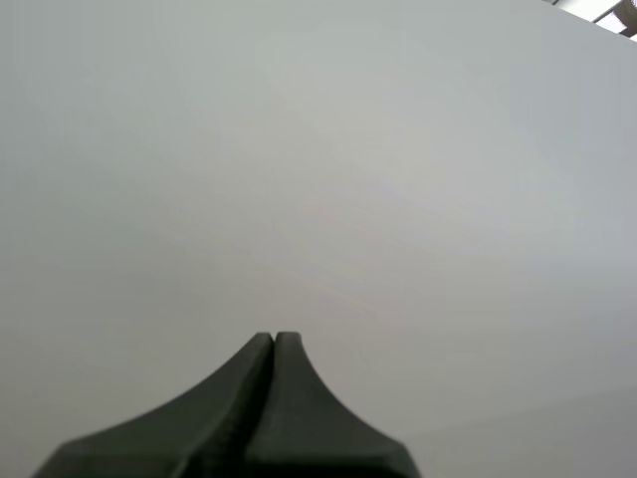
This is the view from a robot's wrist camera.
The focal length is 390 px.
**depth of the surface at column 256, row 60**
32 cm from the camera.

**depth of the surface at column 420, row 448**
34 cm from the camera.

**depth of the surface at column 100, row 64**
33 cm from the camera.

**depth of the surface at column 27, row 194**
34 cm from the camera.

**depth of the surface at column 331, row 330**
34 cm from the camera.

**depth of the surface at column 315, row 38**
31 cm from the camera.

